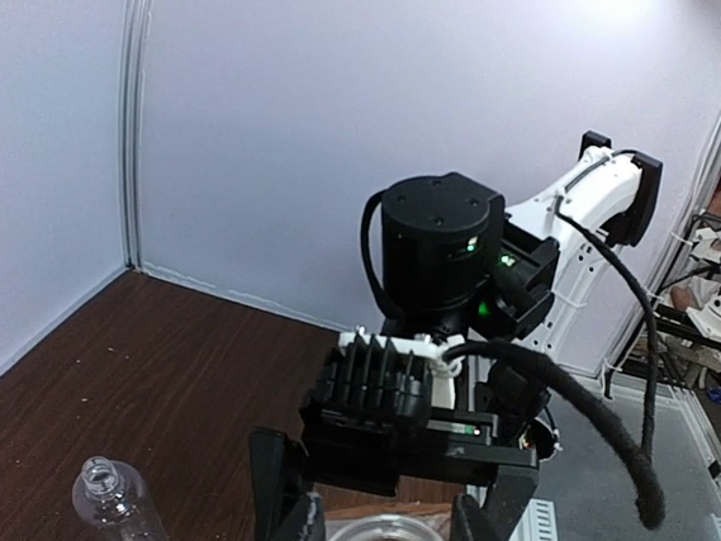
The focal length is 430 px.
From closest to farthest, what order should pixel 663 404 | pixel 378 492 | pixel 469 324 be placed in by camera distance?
pixel 378 492, pixel 469 324, pixel 663 404

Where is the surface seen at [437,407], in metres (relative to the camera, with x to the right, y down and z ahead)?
(0.037, 0.067, 0.198)

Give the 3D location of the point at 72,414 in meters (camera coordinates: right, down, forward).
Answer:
(-0.397, 0.190, 0.470)

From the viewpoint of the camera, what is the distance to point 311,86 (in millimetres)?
639

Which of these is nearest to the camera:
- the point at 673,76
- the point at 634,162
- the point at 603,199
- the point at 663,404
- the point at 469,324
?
the point at 469,324

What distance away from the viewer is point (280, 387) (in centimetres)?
60.9

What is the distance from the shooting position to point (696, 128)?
51.6 centimetres

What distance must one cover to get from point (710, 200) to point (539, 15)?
41.3cm

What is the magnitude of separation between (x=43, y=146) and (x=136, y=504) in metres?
0.561

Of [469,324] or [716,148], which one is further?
[716,148]

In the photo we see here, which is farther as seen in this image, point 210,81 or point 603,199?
point 210,81

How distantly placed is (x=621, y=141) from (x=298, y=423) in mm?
647

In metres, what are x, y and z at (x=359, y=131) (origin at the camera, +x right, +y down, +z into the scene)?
(-0.003, -0.222, 0.654)

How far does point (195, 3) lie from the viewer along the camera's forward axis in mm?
607

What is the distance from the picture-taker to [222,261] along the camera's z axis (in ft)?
2.674

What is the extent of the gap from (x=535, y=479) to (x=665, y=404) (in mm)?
804

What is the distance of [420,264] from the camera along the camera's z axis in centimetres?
21.0

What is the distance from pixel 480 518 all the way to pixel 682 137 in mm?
722

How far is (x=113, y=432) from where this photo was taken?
467 mm

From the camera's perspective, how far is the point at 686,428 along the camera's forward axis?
0.639m

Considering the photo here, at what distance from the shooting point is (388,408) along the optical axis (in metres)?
0.123

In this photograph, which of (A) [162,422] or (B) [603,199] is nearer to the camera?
(B) [603,199]

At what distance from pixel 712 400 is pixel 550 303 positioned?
266.4cm
